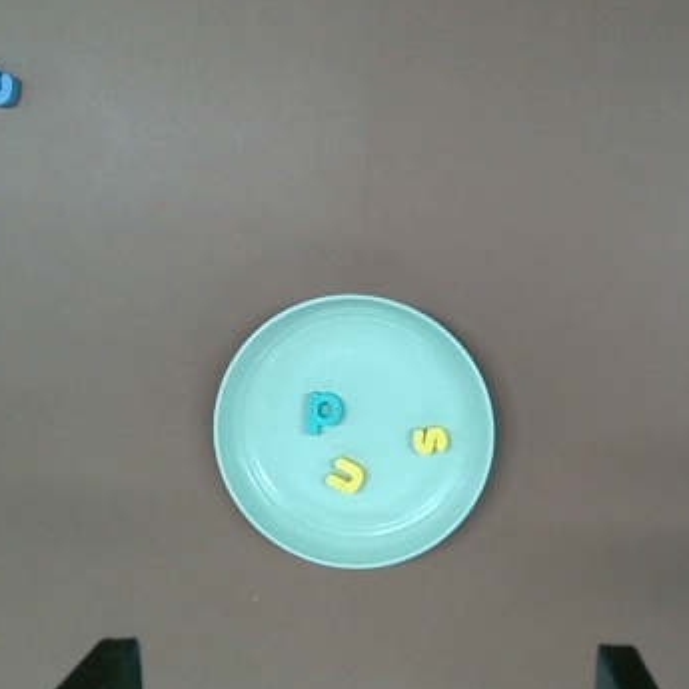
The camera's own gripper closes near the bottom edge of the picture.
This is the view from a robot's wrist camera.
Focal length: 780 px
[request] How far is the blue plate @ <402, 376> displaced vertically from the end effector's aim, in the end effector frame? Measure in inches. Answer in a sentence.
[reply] Shift 0.7 in up to line up.
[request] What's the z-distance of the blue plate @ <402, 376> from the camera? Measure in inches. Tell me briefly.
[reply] Somewhere near 21.9 in.
